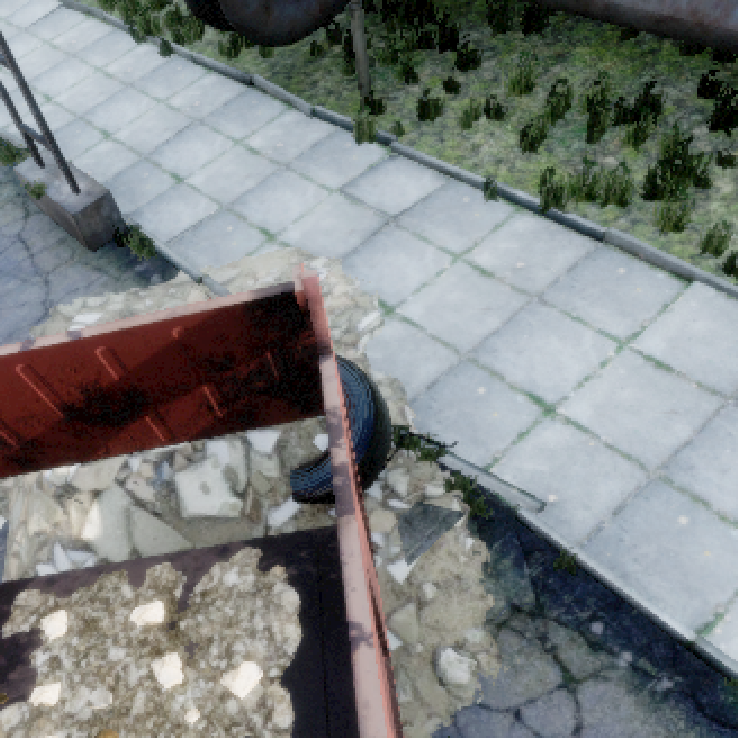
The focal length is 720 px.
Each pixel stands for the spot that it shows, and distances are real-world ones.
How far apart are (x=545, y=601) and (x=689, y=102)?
6.58 meters

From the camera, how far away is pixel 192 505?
18.4 ft

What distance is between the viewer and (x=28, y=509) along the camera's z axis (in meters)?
5.99

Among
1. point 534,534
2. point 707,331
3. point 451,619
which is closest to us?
point 451,619

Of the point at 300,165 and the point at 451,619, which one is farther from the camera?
the point at 300,165

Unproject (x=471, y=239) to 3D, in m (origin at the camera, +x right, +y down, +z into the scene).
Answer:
(1.04, -1.35, 8.36)

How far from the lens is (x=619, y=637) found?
5303 millimetres

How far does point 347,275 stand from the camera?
8232 mm

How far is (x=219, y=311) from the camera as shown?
155 inches

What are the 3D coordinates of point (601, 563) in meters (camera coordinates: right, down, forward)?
(1.75, 1.53, 5.70)

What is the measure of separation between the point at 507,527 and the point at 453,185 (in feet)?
15.0

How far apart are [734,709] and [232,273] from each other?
6295 mm

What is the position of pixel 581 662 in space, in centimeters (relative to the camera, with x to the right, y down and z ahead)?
(150, 213, 520)

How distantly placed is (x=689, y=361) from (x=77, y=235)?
710 cm

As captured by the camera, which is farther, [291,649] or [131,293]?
[131,293]

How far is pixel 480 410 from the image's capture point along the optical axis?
22.3ft

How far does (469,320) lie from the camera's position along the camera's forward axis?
24.8 ft

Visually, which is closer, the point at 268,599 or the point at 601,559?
the point at 268,599

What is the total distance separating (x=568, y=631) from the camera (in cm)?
536

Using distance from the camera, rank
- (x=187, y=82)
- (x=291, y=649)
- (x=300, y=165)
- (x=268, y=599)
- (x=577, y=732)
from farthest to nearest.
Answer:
(x=187, y=82) → (x=300, y=165) → (x=577, y=732) → (x=268, y=599) → (x=291, y=649)

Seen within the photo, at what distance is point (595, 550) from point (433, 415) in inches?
72.7

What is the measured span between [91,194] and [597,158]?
599 centimetres

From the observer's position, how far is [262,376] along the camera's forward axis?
4552mm
